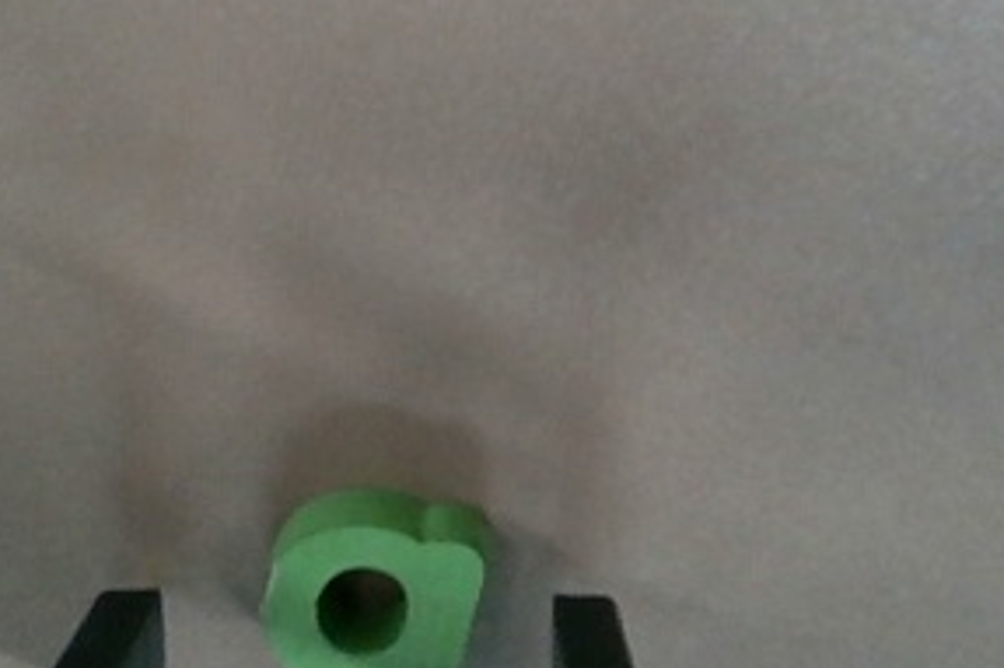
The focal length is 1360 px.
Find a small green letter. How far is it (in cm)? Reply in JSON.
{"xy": [376, 571], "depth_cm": 16.0}
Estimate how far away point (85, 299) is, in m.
0.15
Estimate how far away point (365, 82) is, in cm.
13.9
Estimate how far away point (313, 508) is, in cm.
15.5
